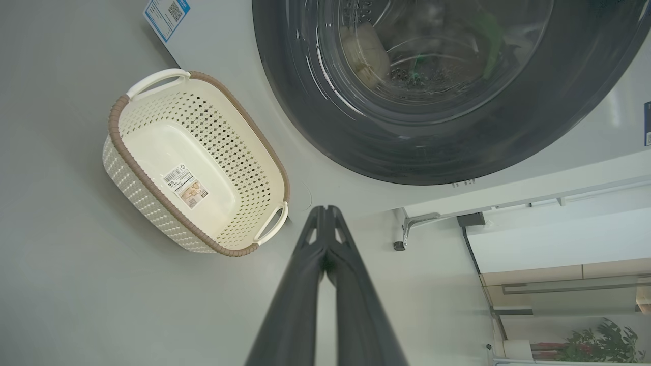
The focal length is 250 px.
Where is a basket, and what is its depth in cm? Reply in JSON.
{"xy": [193, 165], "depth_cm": 51.6}
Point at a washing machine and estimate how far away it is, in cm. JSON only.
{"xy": [450, 107], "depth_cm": 39.2}
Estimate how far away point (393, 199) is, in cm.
50.5
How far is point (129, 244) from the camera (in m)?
0.394
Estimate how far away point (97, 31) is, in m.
0.446
